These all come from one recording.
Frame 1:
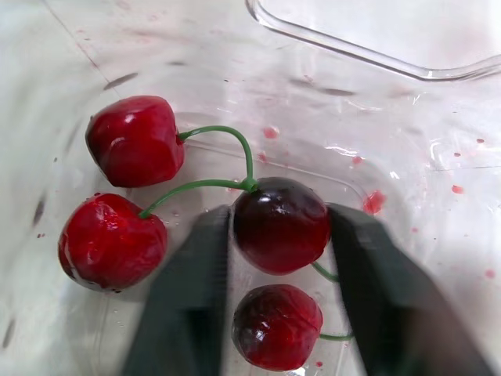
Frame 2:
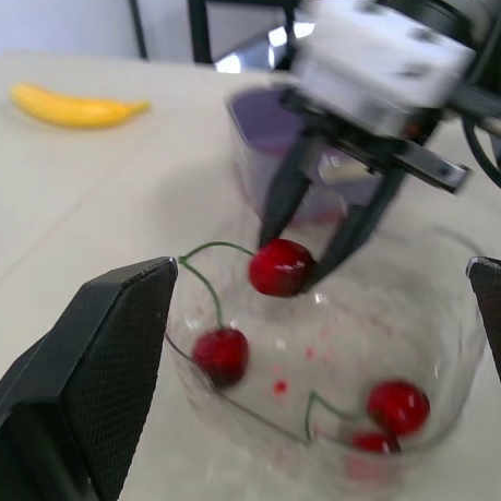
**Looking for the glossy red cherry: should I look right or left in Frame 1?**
left

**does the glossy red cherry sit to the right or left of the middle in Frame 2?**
right

